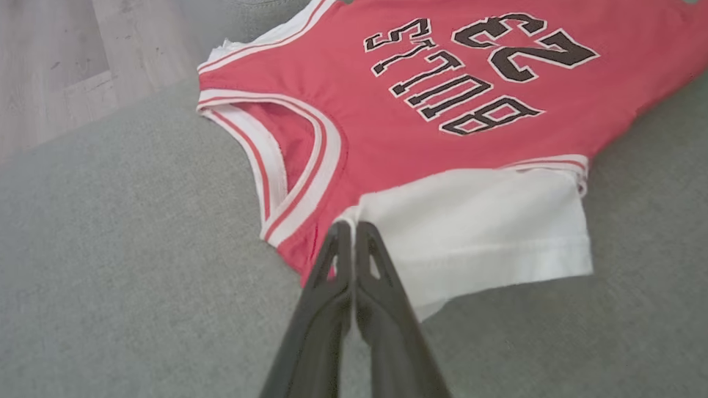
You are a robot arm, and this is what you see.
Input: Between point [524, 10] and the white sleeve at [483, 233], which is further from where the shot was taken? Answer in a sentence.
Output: Out of the white sleeve at [483, 233] and point [524, 10], the one further from the camera is point [524, 10].
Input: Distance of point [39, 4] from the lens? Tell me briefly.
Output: Point [39, 4] has a depth from the camera of 125.2 cm.
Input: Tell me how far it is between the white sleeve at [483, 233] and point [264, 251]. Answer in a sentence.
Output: Between the white sleeve at [483, 233] and point [264, 251], the distance is 13.0 cm.
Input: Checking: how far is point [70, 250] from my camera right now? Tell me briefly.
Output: The z-distance from the camera to point [70, 250] is 22.9 cm.
